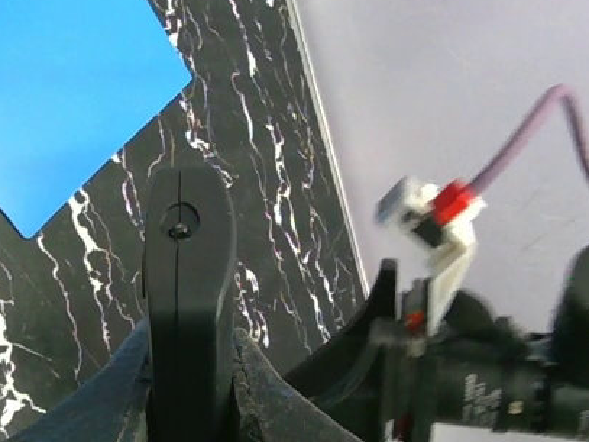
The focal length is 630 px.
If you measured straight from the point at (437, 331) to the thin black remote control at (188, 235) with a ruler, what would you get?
around 10.8 inches

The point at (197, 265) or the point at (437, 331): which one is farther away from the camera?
the point at (437, 331)

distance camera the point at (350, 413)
around 13.2 inches

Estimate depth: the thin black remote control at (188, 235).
around 3.6 inches

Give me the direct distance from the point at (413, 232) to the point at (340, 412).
around 4.0 inches

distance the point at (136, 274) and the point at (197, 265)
around 15.8 inches

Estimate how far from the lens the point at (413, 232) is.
around 13.3 inches

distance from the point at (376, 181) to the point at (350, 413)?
around 20.8 inches

